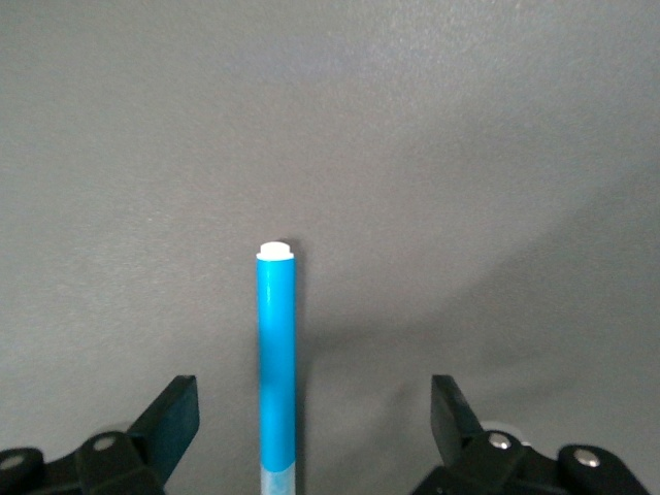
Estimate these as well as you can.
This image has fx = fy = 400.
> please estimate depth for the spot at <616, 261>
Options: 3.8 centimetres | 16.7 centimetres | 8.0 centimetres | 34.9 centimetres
16.7 centimetres
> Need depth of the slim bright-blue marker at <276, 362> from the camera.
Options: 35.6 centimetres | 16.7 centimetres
16.7 centimetres
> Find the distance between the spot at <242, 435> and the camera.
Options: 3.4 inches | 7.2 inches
7.2 inches
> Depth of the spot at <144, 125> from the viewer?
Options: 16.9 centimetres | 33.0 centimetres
16.9 centimetres
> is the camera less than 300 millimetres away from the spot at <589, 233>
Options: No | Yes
Yes
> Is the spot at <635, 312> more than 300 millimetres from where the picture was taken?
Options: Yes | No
No
